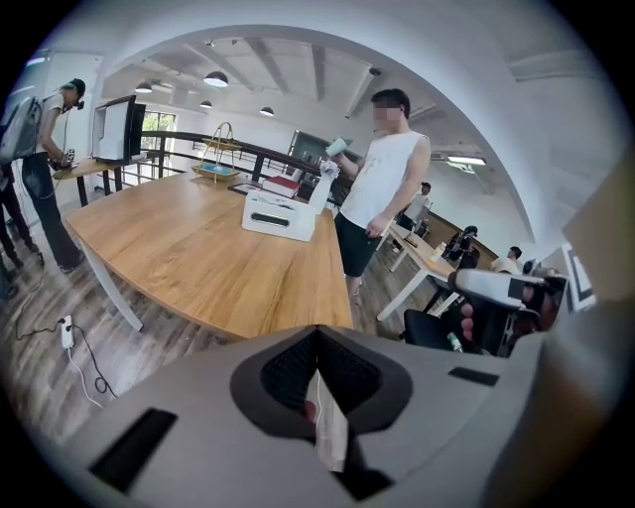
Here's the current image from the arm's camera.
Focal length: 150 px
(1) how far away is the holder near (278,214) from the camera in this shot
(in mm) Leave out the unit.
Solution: 451
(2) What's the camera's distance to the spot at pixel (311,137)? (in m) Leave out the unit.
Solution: 5.037
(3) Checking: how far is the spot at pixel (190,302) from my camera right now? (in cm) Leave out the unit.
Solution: 21.2
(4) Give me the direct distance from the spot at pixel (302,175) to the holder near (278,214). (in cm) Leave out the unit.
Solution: 543.9
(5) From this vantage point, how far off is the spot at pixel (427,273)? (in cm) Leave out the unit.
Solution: 102.6
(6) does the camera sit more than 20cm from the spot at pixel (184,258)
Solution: Yes
